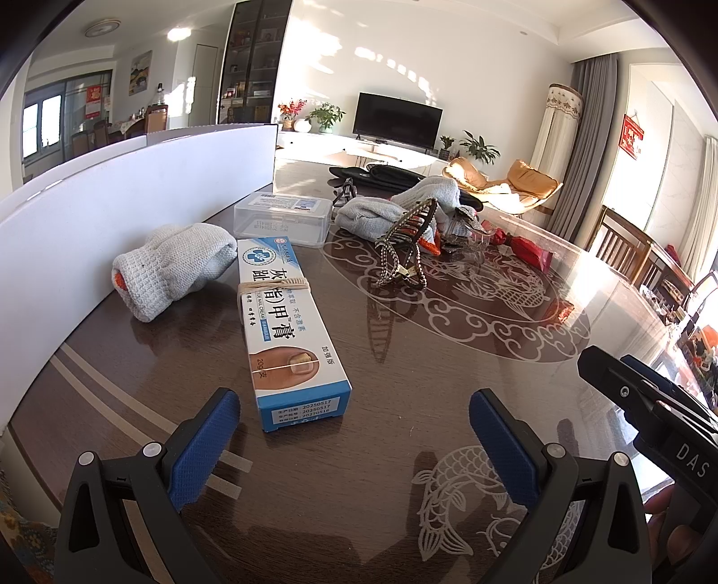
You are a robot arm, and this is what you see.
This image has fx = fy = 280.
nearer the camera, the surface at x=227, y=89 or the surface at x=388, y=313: the surface at x=388, y=313
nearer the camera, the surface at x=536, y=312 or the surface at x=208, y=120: the surface at x=536, y=312
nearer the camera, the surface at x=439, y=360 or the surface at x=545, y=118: the surface at x=439, y=360
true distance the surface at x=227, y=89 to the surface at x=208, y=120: 31.0 inches
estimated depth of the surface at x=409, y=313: 8.9 inches
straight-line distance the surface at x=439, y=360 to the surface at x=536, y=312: 6.6 inches
